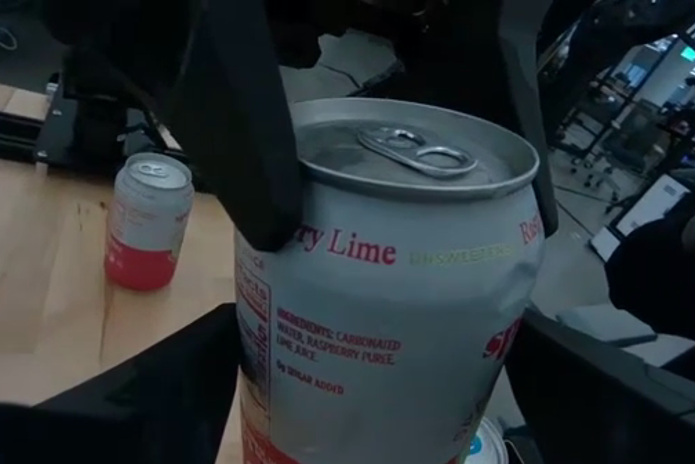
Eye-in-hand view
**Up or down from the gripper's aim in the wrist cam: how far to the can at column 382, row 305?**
Roughly 2.3 centimeters up.

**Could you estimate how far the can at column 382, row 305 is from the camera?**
Roughly 7.1 centimeters from the viewpoint.

